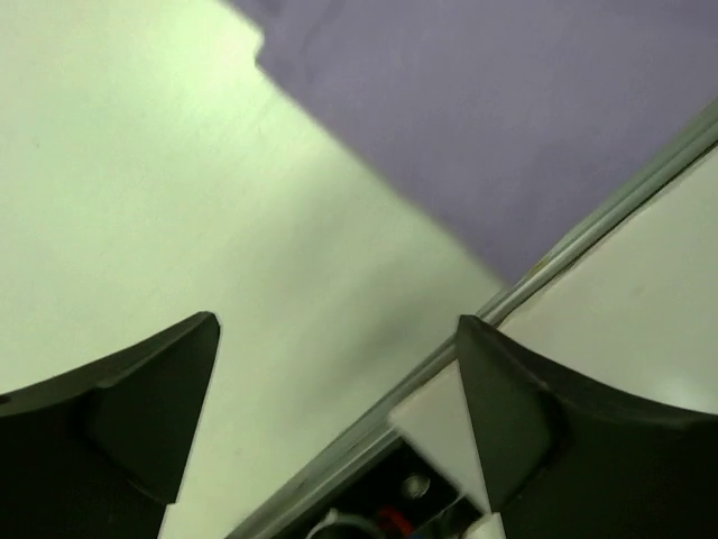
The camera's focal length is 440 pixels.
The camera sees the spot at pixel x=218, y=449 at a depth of 13.6 in.
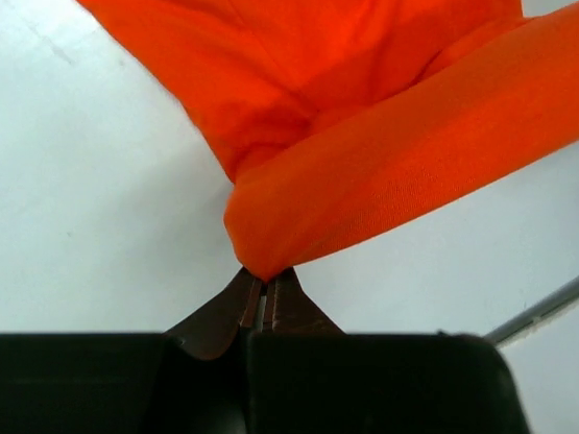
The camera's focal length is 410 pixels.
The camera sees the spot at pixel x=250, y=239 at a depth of 5.2 in.
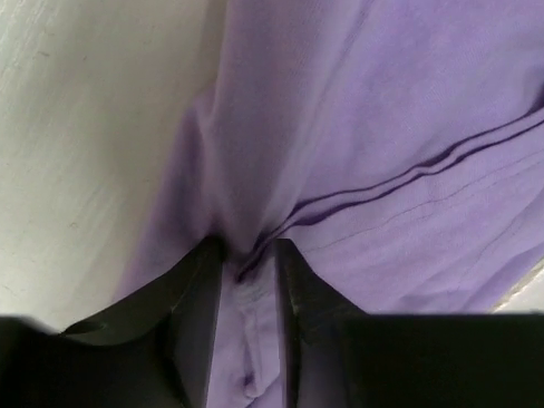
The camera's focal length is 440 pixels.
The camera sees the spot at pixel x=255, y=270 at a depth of 6.3 in.
